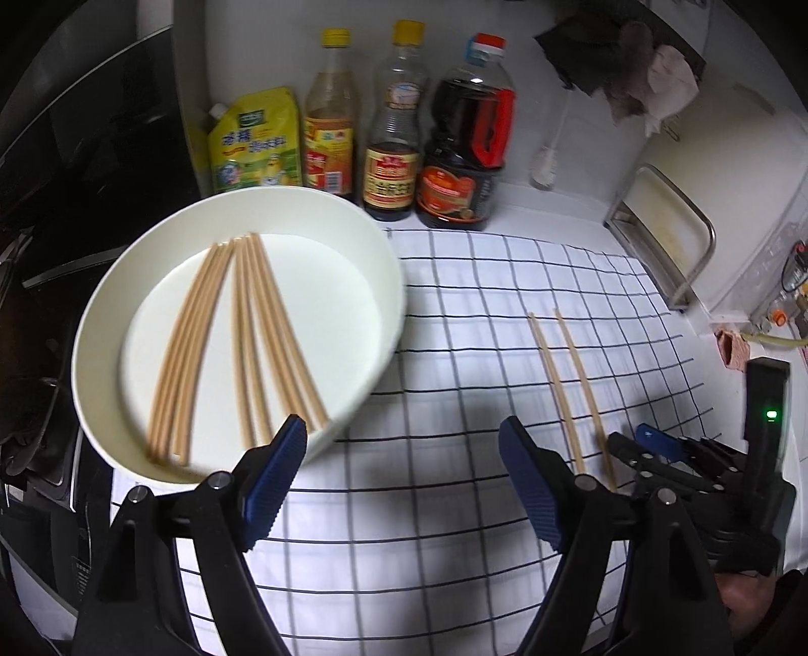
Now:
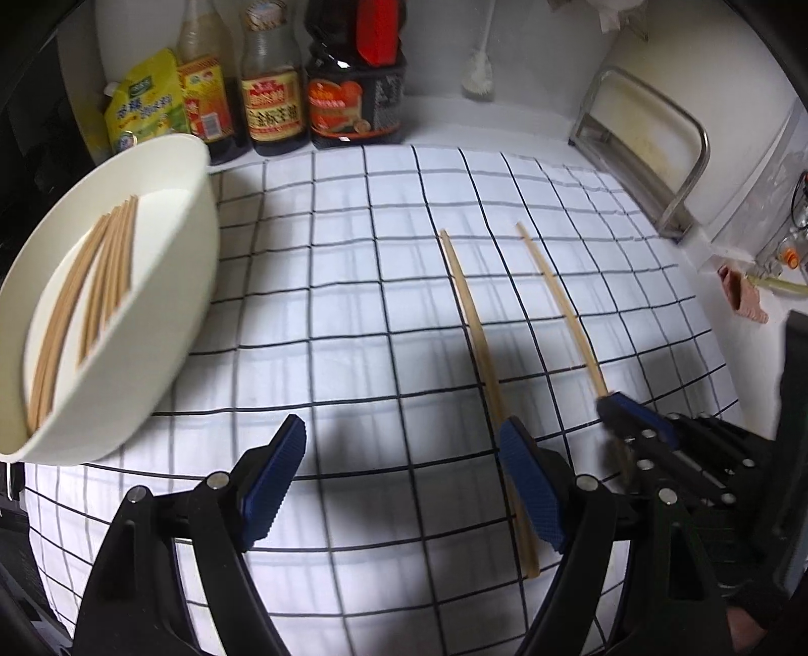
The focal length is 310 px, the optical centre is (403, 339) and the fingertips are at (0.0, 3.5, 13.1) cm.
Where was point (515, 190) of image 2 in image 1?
[574, 279]
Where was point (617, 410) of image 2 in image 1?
[622, 441]
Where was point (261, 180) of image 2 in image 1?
[391, 248]
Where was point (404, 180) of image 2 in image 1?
[499, 267]
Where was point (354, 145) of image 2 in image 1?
[457, 227]
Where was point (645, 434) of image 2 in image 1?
[645, 456]
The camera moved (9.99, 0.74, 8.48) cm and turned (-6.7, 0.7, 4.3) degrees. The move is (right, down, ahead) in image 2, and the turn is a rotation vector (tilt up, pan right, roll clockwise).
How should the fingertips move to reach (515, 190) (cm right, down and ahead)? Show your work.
Same point in image 1: (574, 279)
Lens distortion: too large to triangulate
Depth by eye: about 25.5 cm
Right of the camera: about 10.6 cm
Down from the camera: about -14.0 cm
Offset = (right, down, depth) - fingertips = (10.6, -14.0, 25.5) - (0.0, 3.5, 13.1) = (10.6, -17.5, 12.4) cm
Between the fingers? no
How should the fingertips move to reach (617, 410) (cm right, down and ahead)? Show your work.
Same point in image 1: (622, 441)
Lens distortion: too large to triangulate
Depth by eye: about 14.9 cm
Right of the camera: about 12.8 cm
Down from the camera: about 4.3 cm
Offset = (right, down, depth) - fingertips = (12.8, 4.3, 14.9) - (0.0, 3.5, 13.1) = (12.8, 0.8, 1.8) cm
Between the fingers? no
